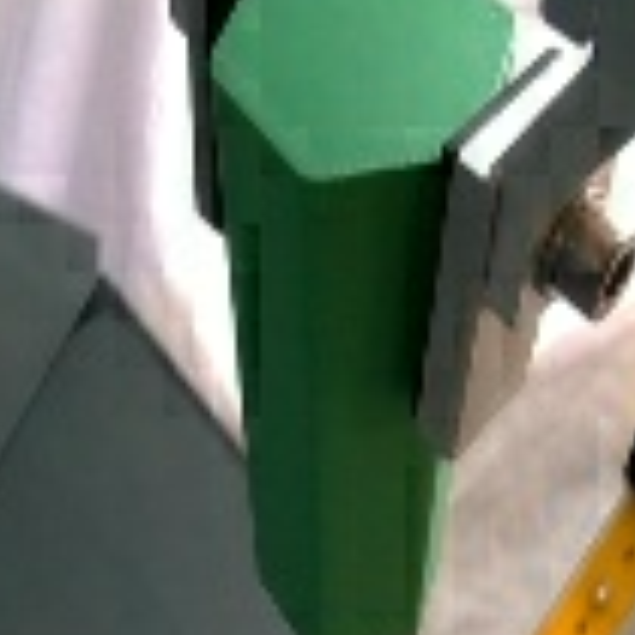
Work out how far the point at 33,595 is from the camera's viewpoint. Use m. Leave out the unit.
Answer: 0.510
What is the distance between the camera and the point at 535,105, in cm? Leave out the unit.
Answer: 10.9
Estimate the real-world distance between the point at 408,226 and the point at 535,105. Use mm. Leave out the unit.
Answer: 20
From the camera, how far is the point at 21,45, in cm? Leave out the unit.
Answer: 87.3
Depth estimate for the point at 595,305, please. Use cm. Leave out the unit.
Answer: 11.4
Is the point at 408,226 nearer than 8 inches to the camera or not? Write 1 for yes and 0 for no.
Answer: 1
